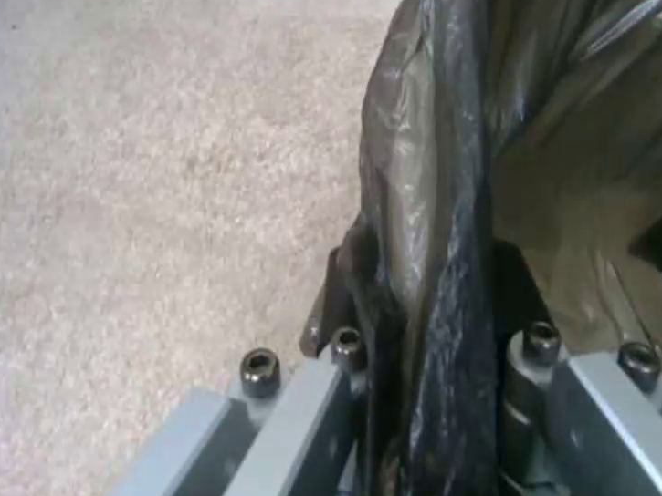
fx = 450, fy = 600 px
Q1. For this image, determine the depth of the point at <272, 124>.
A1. 14.7 inches.

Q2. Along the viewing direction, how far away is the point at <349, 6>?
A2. 16.3 inches.

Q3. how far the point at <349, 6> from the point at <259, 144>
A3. 5.4 inches.

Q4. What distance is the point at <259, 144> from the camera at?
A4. 14.4 inches.

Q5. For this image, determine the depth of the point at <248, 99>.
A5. 15.1 inches.

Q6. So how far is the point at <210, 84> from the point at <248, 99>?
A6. 1.5 inches.

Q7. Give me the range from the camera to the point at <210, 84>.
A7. 15.6 inches.

